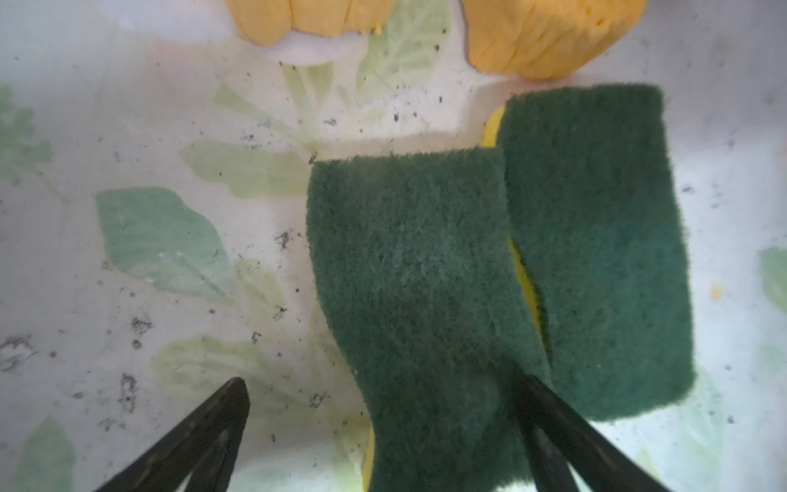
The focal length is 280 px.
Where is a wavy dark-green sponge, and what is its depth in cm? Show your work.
Position in the image: (422, 299)
Opposite edges: (337, 341), (524, 300)
Span in pixels = √((524 - 337)² + (341 - 300)²) = 191 px
Physical span ≈ 6.3 cm
Distance from the camera = focal length · physical span / span in pixels = 280 · 6.3 / 191 = 9.2 cm
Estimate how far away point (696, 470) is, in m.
0.13
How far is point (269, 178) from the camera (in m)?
0.10
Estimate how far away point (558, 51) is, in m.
0.10
